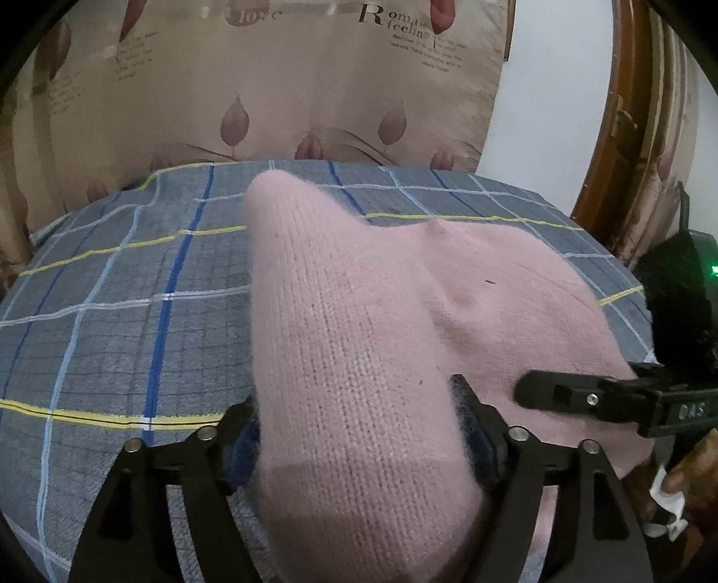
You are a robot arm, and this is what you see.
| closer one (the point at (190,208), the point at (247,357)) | point at (247,357) |
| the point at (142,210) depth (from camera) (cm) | 29.0 |
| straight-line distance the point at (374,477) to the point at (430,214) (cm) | 36.5 |
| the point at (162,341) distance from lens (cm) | 15.9 |
